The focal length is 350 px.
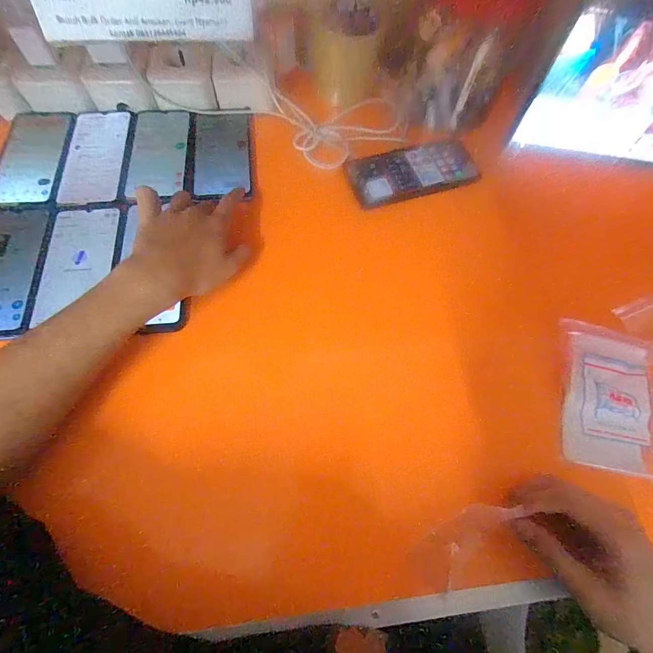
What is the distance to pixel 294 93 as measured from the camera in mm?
520

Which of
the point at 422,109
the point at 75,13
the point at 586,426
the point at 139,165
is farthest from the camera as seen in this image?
the point at 422,109

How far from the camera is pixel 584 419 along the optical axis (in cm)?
33.3

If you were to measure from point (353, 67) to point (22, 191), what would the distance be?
0.454 meters

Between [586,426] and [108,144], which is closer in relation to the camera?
[586,426]

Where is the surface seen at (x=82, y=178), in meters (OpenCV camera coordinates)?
(-0.299, -0.182, 0.427)

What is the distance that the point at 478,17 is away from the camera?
398mm

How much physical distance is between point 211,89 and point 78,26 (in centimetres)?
39.5

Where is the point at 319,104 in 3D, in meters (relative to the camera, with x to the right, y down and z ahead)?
(-0.011, -0.331, 0.519)

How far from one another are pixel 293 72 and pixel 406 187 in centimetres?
25.6

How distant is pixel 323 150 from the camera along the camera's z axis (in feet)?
1.516

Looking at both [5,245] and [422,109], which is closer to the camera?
[5,245]

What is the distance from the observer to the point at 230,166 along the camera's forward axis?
44.6cm

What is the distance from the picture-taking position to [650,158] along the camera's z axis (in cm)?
48.0

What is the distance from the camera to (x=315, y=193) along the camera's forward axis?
44.3cm

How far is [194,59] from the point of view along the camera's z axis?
0.448 metres

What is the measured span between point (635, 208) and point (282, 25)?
58.3cm

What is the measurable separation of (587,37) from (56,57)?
0.625 m

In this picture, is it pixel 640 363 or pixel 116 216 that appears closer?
pixel 640 363

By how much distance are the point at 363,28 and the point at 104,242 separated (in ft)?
1.421

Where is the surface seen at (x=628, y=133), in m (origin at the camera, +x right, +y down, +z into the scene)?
(0.400, -0.256, 0.462)

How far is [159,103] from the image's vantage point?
18.50 inches

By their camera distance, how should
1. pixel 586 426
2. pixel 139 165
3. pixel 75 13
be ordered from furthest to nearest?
pixel 139 165 → pixel 586 426 → pixel 75 13
